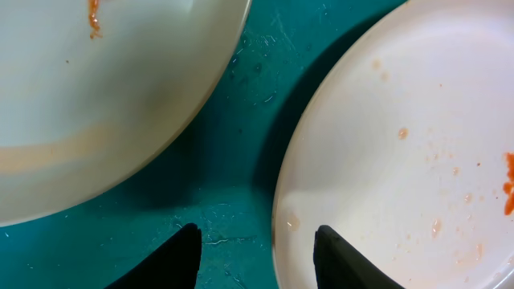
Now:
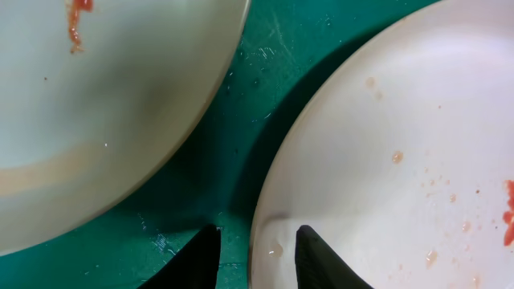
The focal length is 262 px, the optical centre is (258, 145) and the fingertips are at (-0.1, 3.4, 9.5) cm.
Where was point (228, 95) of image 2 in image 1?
[232, 79]
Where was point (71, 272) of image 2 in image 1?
[87, 244]
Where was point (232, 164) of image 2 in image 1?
[237, 143]
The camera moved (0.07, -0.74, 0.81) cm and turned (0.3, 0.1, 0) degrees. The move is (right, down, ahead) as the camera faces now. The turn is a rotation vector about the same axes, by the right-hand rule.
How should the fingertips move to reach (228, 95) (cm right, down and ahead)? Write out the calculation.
Match in image 1: (232, 79)
Lens distortion: small
With the camera's turn undone = (232, 79) rotated by (-0.3, -0.1, 0) degrees = (232, 80)
Shift in y = 80 - 95 = -15 px
Pixels from centre = 80 - 145 = -65 px
Depth = (focal length * move down - pixels from centre * move ahead) / shift = (262 * (-0.74) - (-65) * 0.81) / (-15) = (-193.88 - (-52.65)) / (-15) = -141.23 / (-15) = 9.4 cm
Right of the camera = (x - centre x) * depth / focal length = (228 - 258) * 9.4 / 262 = -1.1 cm
Down from the camera = (y - centre y) * depth / focal length = (95 - 145) * 9.4 / 262 = -1.8 cm
Offset = (right, down, depth) - fingertips = (-1.1, -1.8, 9.4) - (-0.1, 3.4, 9.5) = (-1.0, -5.2, -0.1) cm
Between the fingers? no
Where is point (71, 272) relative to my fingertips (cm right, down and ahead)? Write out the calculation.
Match in image 1: (87, 244)
Lens distortion: small
With the camera's turn undone = (87, 244) rotated by (-0.3, -0.1, 0) degrees = (86, 246)
Shift in y = 246 - 272 = -26 px
Pixels from centre = 246 - 145 = 101 px
Depth = (focal length * move down - pixels from centre * move ahead) / shift = (262 * (-0.74) - 101 * 0.81) / (-26) = (-193.88 - 81.81) / (-26) = -275.69 / (-26) = 10.6 cm
Right of the camera = (x - centre x) * depth / focal length = (71 - 258) * 10.6 / 262 = -7.6 cm
Down from the camera = (y - centre y) * depth / focal length = (272 - 145) * 10.6 / 262 = 5.1 cm
Offset = (right, down, depth) - fingertips = (-7.6, 5.1, 10.6) - (-0.1, 3.4, 9.5) = (-7.5, 1.7, 1.1) cm
Between the fingers? no
